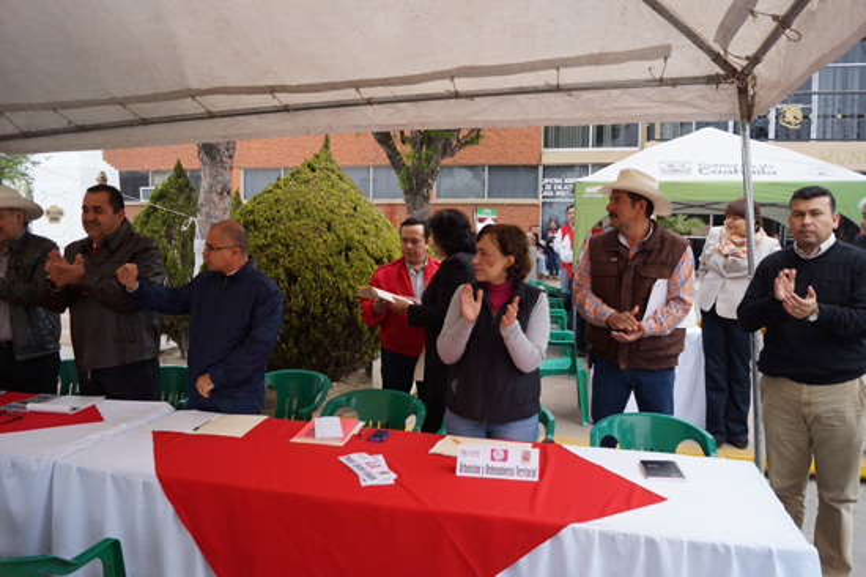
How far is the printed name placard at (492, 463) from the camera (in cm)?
223.8
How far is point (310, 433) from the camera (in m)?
2.627
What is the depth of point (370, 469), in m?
2.236
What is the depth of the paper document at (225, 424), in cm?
273.8
